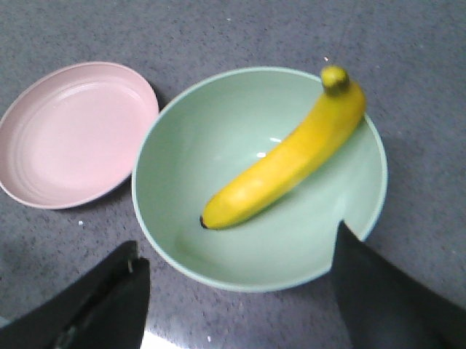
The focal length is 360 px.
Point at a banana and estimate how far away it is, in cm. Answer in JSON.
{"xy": [337, 113], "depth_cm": 27.1}
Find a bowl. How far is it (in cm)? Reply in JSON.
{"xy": [227, 120], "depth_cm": 35.9}
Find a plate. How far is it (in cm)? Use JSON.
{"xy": [73, 130], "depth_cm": 44.2}
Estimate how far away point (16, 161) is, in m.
0.424
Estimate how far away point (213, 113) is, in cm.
34.8
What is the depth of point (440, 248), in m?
0.325
